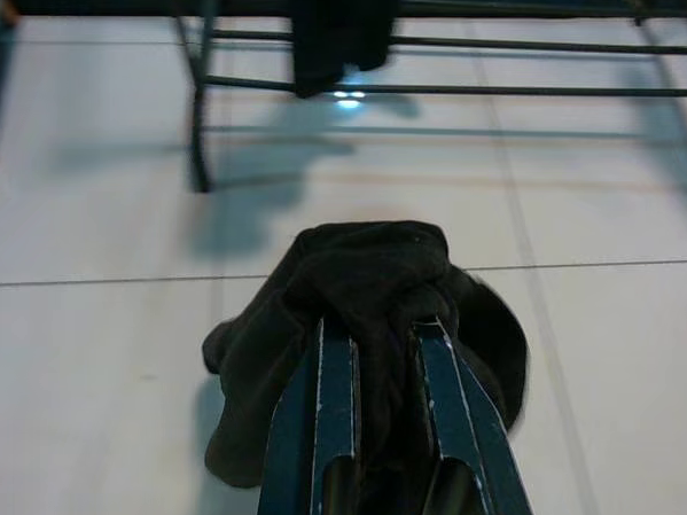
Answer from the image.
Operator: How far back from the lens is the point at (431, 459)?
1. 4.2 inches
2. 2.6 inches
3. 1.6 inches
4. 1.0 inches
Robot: 2. 2.6 inches
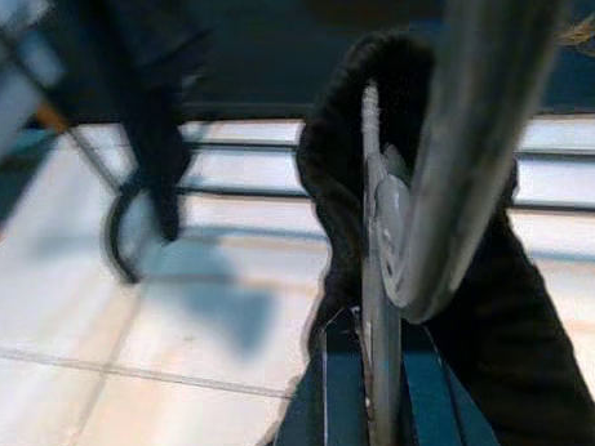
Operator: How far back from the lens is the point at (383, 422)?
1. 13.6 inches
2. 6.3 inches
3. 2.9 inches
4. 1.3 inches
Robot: 3. 2.9 inches
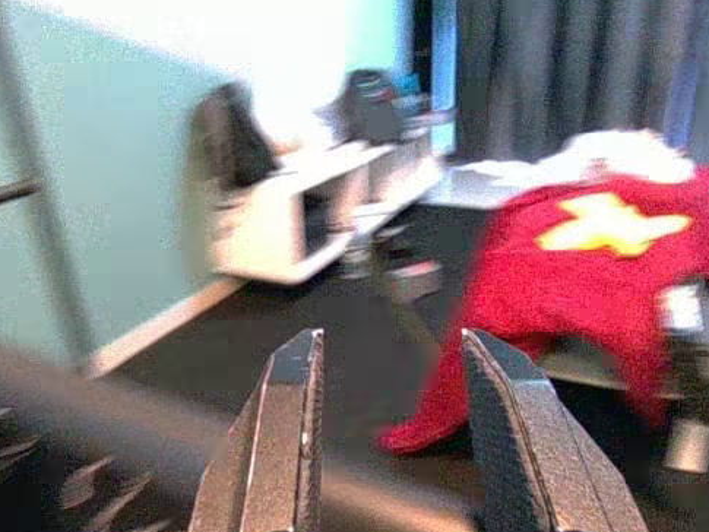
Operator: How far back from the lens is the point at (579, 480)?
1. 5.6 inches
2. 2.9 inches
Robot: 2. 2.9 inches
